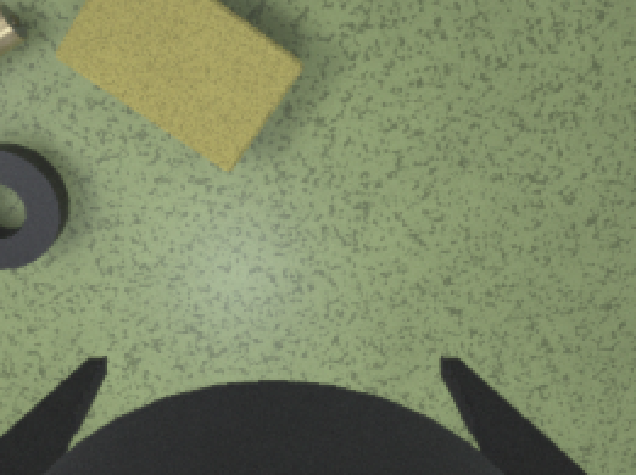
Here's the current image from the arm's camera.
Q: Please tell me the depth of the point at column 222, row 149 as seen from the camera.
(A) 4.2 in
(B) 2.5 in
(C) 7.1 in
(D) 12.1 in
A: (D) 12.1 in
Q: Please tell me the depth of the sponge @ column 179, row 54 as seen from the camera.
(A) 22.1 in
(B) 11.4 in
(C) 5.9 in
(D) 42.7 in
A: (B) 11.4 in
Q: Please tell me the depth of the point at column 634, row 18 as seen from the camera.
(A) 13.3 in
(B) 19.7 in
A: (A) 13.3 in
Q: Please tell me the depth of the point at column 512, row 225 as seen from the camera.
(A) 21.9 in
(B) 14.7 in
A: (B) 14.7 in
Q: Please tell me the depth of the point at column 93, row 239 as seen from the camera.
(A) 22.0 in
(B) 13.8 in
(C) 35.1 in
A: (B) 13.8 in
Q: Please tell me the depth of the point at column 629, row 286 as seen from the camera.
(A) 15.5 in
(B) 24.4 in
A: (A) 15.5 in
